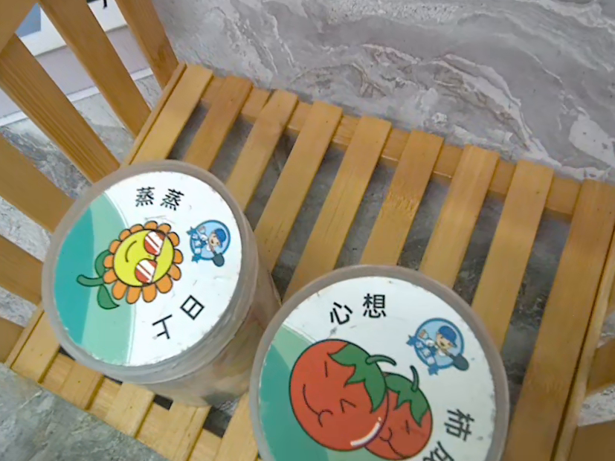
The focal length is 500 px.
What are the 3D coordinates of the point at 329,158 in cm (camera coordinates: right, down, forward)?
(1.2, -4.1, 31.7)

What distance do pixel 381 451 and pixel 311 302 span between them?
5.1 cm

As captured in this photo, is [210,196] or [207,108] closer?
[210,196]

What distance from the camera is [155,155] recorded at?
0.314m

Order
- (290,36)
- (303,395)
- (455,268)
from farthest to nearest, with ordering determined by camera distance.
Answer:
(290,36)
(455,268)
(303,395)

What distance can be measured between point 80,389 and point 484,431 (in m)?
0.210

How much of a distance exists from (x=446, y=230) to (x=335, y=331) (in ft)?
0.409

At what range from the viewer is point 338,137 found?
1.017 ft

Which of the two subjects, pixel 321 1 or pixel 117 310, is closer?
pixel 117 310

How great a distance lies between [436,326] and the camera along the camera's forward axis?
0.165m

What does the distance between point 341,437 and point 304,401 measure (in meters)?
0.016

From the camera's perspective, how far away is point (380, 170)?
0.308 m

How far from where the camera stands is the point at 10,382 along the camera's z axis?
0.961 feet

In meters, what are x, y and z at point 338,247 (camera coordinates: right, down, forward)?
(0.016, 0.009, 0.277)

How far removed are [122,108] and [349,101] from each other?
14.4cm

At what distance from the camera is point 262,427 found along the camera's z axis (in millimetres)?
159

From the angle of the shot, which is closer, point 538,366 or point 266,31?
point 538,366

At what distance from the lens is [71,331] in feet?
0.594

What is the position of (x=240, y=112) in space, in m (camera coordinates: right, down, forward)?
(-0.044, -0.069, 0.324)

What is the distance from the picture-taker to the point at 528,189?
0.904 ft

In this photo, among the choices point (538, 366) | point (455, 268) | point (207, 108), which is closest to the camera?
point (538, 366)

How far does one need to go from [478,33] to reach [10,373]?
36.5 cm

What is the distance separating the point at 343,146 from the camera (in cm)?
30.8
